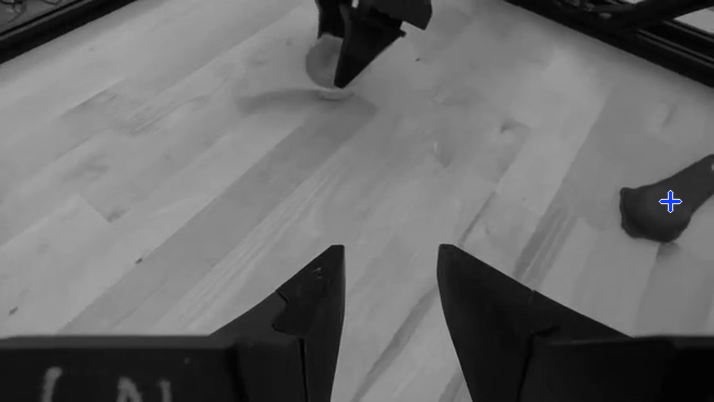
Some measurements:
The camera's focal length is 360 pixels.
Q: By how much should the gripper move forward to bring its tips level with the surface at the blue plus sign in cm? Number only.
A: 20.3
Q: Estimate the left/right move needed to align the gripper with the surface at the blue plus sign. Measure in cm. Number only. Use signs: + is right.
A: 26.3
